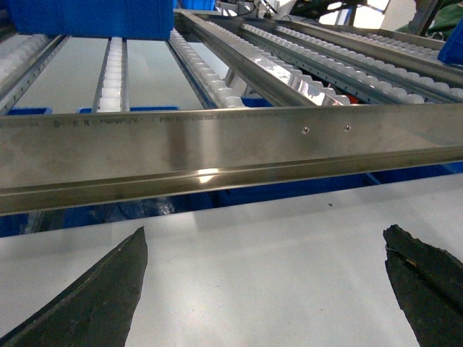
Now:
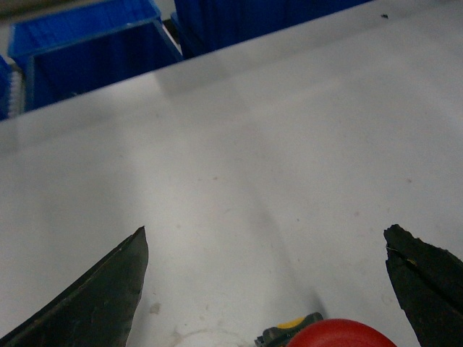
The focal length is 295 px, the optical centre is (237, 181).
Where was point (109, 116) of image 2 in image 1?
[164, 234]
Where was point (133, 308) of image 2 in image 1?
on the gripper
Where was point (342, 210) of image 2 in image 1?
[281, 319]
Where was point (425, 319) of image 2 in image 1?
on the gripper
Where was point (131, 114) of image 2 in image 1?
[176, 236]
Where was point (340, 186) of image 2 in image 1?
[283, 305]
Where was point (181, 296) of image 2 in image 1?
out of view
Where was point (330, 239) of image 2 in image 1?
[271, 333]
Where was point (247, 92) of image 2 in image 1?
[243, 237]
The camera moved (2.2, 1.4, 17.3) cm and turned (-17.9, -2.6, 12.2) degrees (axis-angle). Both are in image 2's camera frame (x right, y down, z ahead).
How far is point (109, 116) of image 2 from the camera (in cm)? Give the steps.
Match in image 1: (164, 234)
Lens distortion: small
Without the rotation = (164, 234) rotated by (17.9, 2.6, -12.2) degrees = (182, 154)
Parallax in x = 182 - 109 = 73 px
Pixels from centre = 182 - 237 = -55 px
Depth = (focal length * move right - pixels from centre * move ahead) / parallax = (295 * 2.2 - (-55) * 17.3) / 73 = (649 - (-951.5)) / 73 = 1600.5 / 73 = 21.9 cm
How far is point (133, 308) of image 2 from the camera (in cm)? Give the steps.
Match in image 1: it moves with the camera, so can't triangulate
Depth ≈ 9.1 cm
